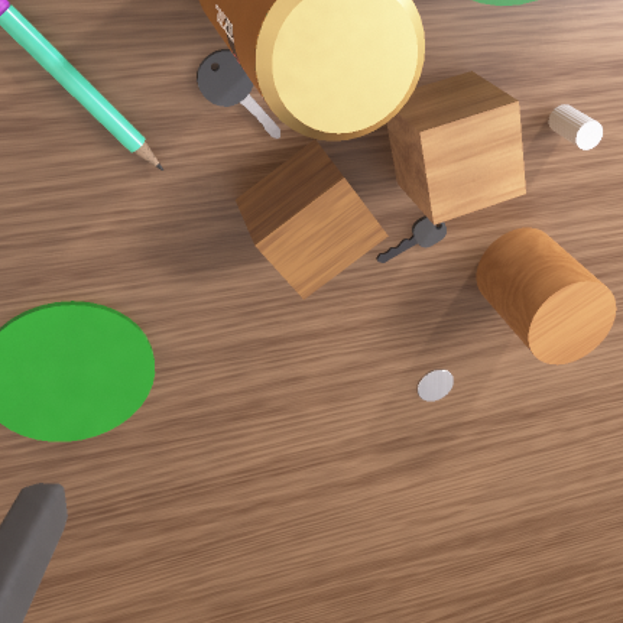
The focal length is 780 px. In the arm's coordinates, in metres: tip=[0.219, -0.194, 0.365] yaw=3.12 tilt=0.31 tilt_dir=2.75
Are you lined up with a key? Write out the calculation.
Key: at (230, 87)
Spot straight below the gripper: (169, 29)
Gap right in the picture ≈ 0.025 m
Gap up in the picture ≈ -0.026 m
Picture right, in the arm's axes = (cos(yaw), sin(yaw)) = (cos(3.12), sin(3.12)) = (-1.000, 0.022)
Picture up, in the arm's axes = (-sin(yaw), cos(yaw)) = (-0.022, -1.000)
Move = gap right × picture right + gap up × picture up = 0.025 × (-1.000, 0.022) + (-0.026) × (-0.022, -1.000) = (-0.024, 0.027) m
Goal = tip + move = (0.219, -0.194) + (-0.024, 0.027) = (0.195, -0.167) m
Length of the move = √((-0.024)² + 0.027²) = 0.036 m
Lined up (within 0.02 m)? 0.036 ≥ 0.02, so no
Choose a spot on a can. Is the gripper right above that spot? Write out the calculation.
Can: at (311, 28)
Spot straight below the gripper: (169, 29)
Gap right in the picture ≈ 0.027 m
Gap up in the picture ≈ 0.031 m
Picture right, in the arm's axes = (cos(yaw), sin(yaw)) = (cos(3.12), sin(3.12)) = (-1.000, 0.022)
Picture up, in the arm's axes = (-sin(yaw), cos(yaw)) = (-0.022, -1.000)
Move = gap right × picture right + gap up × picture up = 0.027 × (-1.000, 0.022) + 0.031 × (-0.022, -1.000) = (-0.028, -0.030) m
Goal = tip + move = (0.219, -0.194) + (-0.028, -0.030) = (0.191, -0.224) m
Length of the move = √((-0.028)² + (-0.030)²) = 0.041 m
Lined up (within 0.02 m)? 0.041 ≥ 0.02, so no
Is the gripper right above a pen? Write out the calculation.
Pen: at (64, 72)
Spot straight below the gripper: (169, 29)
Gap right in the picture ≈ -0.046 m
Gap up in the picture ≈ -0.014 m
Picture right, in the arm's axes = (cos(yaw), sin(yaw)) = (cos(3.12), sin(3.12)) = (-1.000, 0.022)
Picture up, in the arm's axes = (-sin(yaw), cos(yaw)) = (-0.022, -1.000)
Move = gap right × picture right + gap up × picture up = -0.046 × (-1.000, 0.022) + (-0.014) × (-0.022, -1.000) = (0.046, 0.013) m
Goal = tip + move = (0.219, -0.194) + (0.046, 0.013) = (0.265, -0.181) m
Length of the move = √(0.046² + 0.013²) = 0.048 m
Lined up (within 0.02 m)? 0.048 ≥ 0.02, so no
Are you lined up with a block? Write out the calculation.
Block: at (308, 220)
Spot straight below the gripper: (169, 29)
Gap right in the picture ≈ 0.051 m
Gap up in the picture ≈ -0.076 m
Picture right, in the arm's axes = (cos(yaw), sin(yaw)) = (cos(3.12), sin(3.12)) = (-1.000, 0.022)
Picture up, in the arm's axes = (-sin(yaw), cos(yaw)) = (-0.022, -1.000)
Move = gap right × picture right + gap up × picture up = 0.051 × (-1.000, 0.022) + (-0.076) × (-0.022, -1.000) = (-0.049, 0.077) m
Goal = tip + move = (0.219, -0.194) + (-0.049, 0.077) = (0.170, -0.117) m
Length of the move = √((-0.049)² + 0.077²) = 0.091 m
Lined up (within 0.02 m)? 0.091 ≥ 0.02, so no
